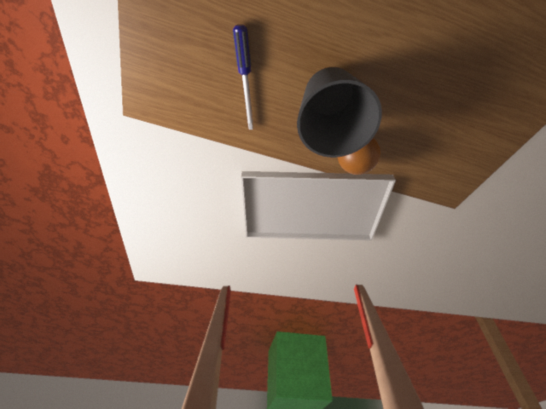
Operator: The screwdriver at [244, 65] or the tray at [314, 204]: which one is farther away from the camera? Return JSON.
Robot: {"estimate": "tray"}
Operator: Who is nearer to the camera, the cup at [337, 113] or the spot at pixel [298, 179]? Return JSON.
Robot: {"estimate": "cup at [337, 113]"}
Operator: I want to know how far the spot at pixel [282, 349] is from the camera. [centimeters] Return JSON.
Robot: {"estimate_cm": 251.7}
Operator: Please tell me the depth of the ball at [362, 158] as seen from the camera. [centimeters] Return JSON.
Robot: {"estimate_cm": 36.8}
